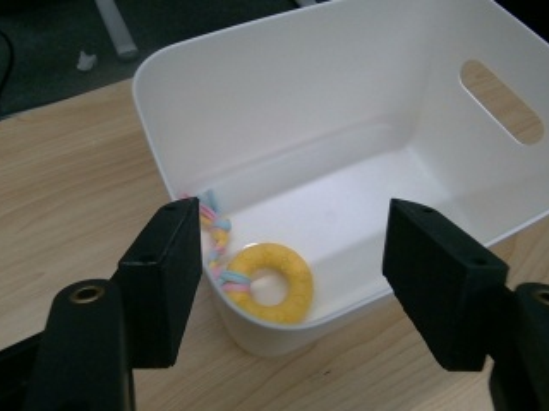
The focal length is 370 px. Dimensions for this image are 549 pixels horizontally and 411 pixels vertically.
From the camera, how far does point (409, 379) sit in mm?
284

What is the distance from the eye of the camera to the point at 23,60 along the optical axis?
4.090 ft

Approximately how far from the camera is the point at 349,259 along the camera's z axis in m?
0.323

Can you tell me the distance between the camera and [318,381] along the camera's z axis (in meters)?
0.277

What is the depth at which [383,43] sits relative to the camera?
12.74 inches

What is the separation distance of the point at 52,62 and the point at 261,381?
4.589 ft

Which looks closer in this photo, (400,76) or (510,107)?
(400,76)

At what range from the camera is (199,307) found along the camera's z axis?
0.959 feet

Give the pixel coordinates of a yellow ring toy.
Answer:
(277, 283)

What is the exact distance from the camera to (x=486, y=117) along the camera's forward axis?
0.305 meters

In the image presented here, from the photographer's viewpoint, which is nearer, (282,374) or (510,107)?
(282,374)

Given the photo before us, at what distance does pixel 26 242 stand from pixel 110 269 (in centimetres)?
7.7

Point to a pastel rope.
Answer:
(215, 238)

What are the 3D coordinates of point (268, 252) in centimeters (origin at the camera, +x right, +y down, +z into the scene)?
(-0.5, 3.9, 30.9)

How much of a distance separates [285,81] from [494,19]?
0.157m

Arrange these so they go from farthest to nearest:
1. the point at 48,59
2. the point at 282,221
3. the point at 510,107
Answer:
1. the point at 48,59
2. the point at 510,107
3. the point at 282,221

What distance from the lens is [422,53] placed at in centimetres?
33.4

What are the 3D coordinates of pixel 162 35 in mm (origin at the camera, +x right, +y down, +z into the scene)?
(-418, -634, 1360)

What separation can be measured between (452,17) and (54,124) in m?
0.375
